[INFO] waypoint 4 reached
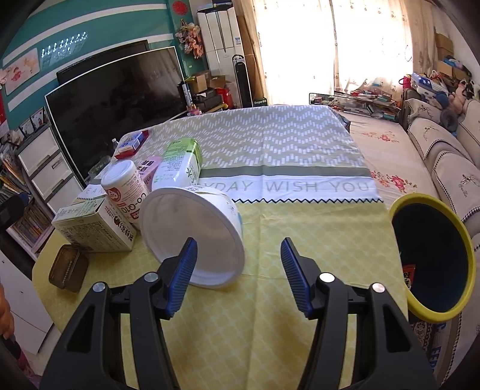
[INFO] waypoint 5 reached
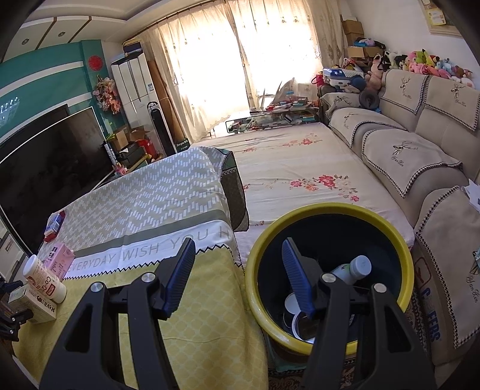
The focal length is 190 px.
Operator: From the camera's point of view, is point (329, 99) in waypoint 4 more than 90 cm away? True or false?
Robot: true
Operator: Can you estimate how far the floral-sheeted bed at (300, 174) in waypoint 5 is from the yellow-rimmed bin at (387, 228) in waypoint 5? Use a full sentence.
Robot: The Euclidean distance from the yellow-rimmed bin at (387, 228) in waypoint 5 to the floral-sheeted bed at (300, 174) in waypoint 5 measures 107.5 cm.
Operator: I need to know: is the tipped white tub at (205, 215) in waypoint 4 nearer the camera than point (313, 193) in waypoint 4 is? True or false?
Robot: true
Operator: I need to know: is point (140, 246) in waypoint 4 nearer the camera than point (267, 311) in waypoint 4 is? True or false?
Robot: false
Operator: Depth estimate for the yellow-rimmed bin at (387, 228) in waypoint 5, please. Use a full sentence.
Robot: Looking through the camera, the yellow-rimmed bin at (387, 228) in waypoint 5 is about 20.5 cm away.
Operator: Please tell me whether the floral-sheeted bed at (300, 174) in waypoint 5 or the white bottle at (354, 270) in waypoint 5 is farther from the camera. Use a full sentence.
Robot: Of the floral-sheeted bed at (300, 174) in waypoint 5 and the white bottle at (354, 270) in waypoint 5, the camera is farther from the floral-sheeted bed.
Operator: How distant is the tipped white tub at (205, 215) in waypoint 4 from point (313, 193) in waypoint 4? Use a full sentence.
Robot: The direct distance between point (313, 193) in waypoint 4 and the tipped white tub at (205, 215) in waypoint 4 works out to 14.3 cm.
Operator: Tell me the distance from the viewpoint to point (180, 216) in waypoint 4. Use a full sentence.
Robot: Point (180, 216) in waypoint 4 appears at a camera distance of 13.3 cm.
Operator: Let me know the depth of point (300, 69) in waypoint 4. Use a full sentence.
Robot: In camera coordinates, point (300, 69) in waypoint 4 has a depth of 211.9 cm.
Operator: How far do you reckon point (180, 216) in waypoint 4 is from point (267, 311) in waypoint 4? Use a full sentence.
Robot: The distance from point (180, 216) in waypoint 4 to point (267, 311) in waypoint 4 is 10.2 cm.
